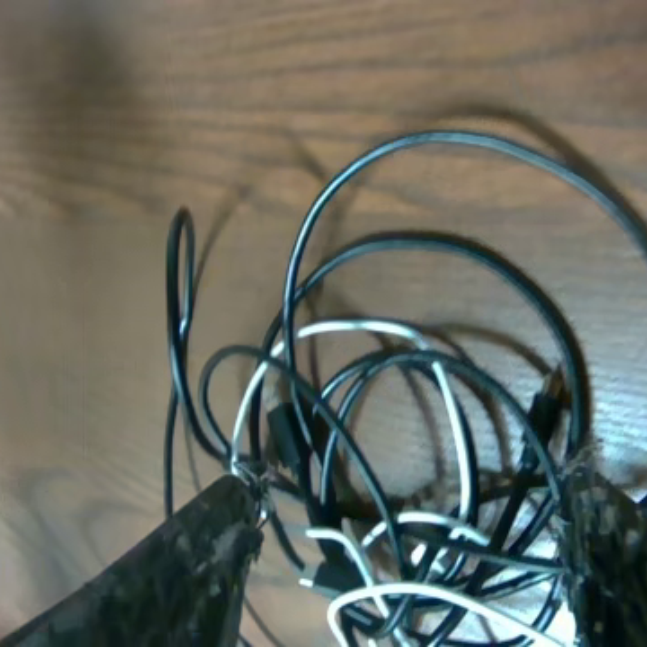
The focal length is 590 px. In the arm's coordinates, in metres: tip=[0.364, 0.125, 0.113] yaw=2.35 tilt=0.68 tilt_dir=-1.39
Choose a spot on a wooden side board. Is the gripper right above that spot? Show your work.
Wooden side board: pixel (31, 119)
Spot straight below the gripper: (592, 407)
Gap right in the picture ~ -0.376 m
Gap up in the picture ~ 0.150 m
Picture right, in the arm's axes = (cos(yaw), sin(yaw)) = (cos(2.35), sin(2.35)) = (-0.703, 0.711)
Picture up, in the arm's axes = (-sin(yaw), cos(yaw)) = (-0.711, -0.703)
Move = gap right * picture right + gap up * picture up = -0.376 * (-0.703, 0.711) + 0.150 * (-0.711, -0.703) = (0.158, -0.373) m
Goal = tip + move = (0.364, 0.125) + (0.158, -0.373) = (0.522, -0.248) m
Distance to move = sqrt(0.158**2 + (-0.373)**2) = 0.405 m
Lined up (within 0.02 m)? 0.405 >= 0.02, so no
